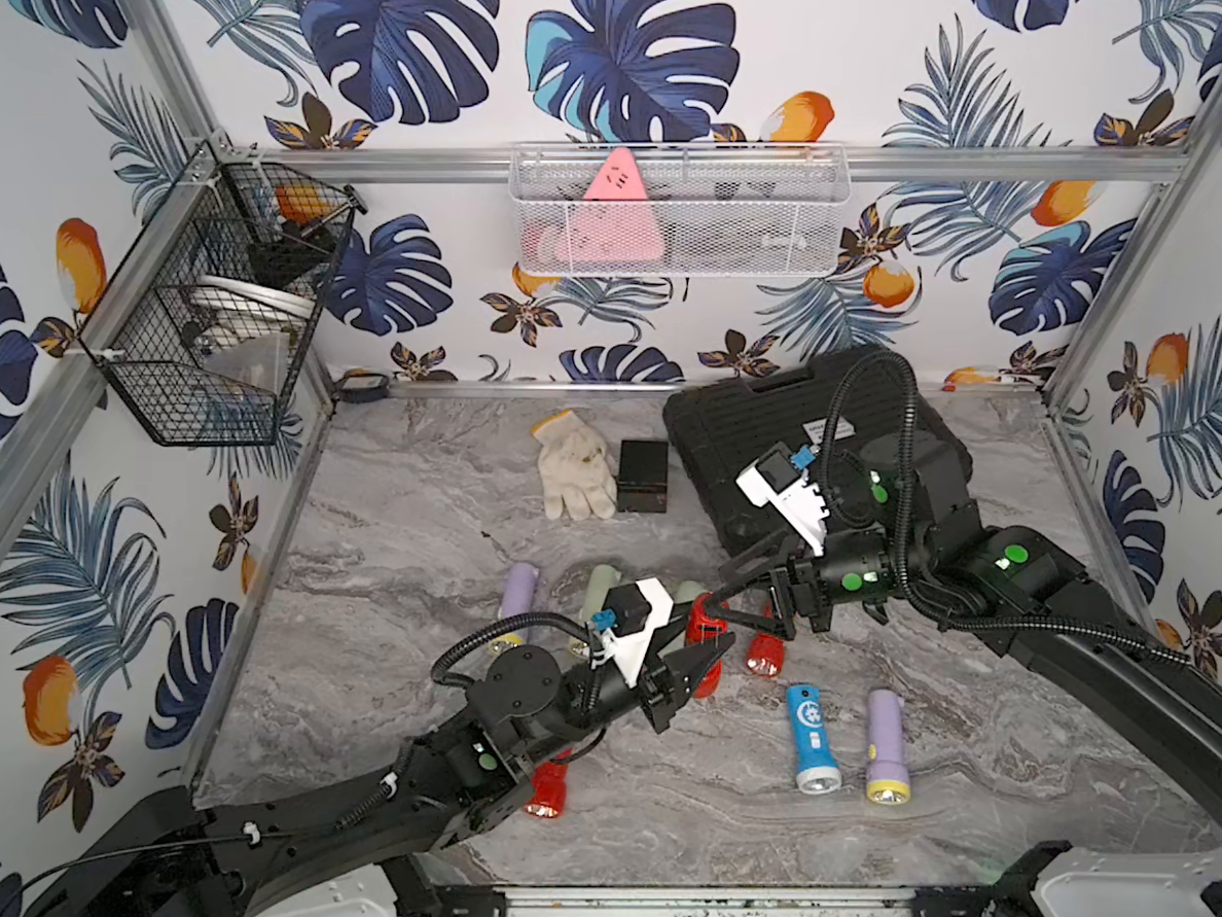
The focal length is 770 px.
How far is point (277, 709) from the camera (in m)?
0.91
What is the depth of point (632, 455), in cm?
111.0
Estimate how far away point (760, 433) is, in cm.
109.4
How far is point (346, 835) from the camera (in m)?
0.51
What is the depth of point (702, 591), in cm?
98.1
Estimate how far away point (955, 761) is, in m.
0.87
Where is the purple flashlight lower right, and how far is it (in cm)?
(886, 780), 83.4 cm
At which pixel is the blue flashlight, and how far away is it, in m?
(815, 754), 0.849 m
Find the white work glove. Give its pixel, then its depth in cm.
(578, 472), 112.4 cm
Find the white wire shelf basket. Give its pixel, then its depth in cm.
(619, 209), 93.9 cm
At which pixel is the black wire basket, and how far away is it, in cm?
(201, 331), 86.0 cm
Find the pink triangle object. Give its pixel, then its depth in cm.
(601, 231), 89.7 cm
